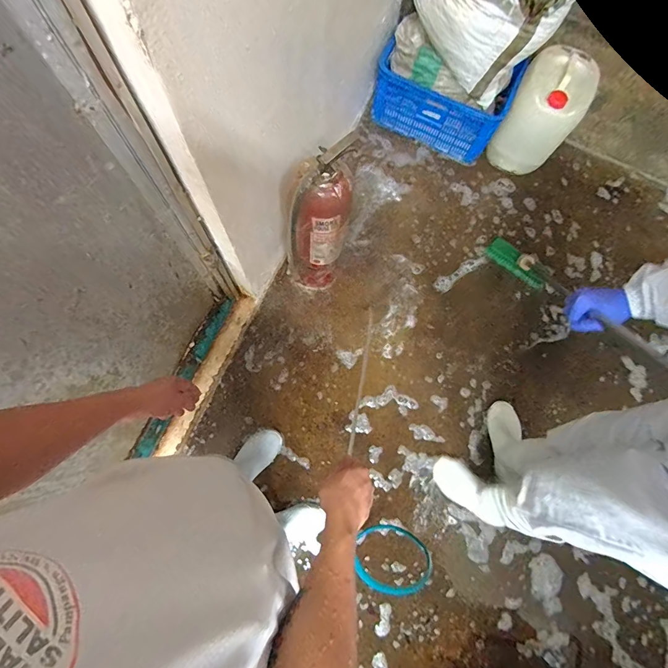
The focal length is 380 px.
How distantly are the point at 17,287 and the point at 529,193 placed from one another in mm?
1831

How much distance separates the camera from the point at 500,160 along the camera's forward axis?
5.362 feet

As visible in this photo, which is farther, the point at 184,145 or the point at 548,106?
the point at 548,106

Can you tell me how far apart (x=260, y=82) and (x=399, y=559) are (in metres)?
1.449

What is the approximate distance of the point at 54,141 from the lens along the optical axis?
1.700ft

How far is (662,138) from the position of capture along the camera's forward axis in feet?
5.267

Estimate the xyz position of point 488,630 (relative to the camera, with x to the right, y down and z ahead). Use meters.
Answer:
(0.528, 1.011, 1.290)

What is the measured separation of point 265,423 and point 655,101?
1.989m

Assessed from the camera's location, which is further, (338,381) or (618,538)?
(338,381)

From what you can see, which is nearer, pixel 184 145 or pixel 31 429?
pixel 31 429

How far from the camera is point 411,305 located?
1.521 m

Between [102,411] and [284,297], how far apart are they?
1032 mm

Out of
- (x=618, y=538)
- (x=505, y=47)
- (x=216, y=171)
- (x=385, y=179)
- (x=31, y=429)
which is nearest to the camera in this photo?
(x=31, y=429)

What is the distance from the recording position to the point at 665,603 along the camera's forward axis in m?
1.307

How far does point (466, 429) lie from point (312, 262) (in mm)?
837

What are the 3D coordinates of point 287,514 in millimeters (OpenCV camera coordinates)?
(-154, 595, 1248)

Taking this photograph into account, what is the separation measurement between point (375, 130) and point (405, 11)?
1.530 ft

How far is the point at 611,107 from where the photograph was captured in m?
1.572

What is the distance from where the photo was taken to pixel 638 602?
1.312 m

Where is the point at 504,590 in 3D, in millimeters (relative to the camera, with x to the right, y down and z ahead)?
(593, 893, 1318)

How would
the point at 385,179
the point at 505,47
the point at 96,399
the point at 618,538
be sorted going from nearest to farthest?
the point at 96,399 < the point at 618,538 < the point at 505,47 < the point at 385,179

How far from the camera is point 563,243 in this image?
162.5 cm

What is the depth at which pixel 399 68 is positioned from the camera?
1491 mm
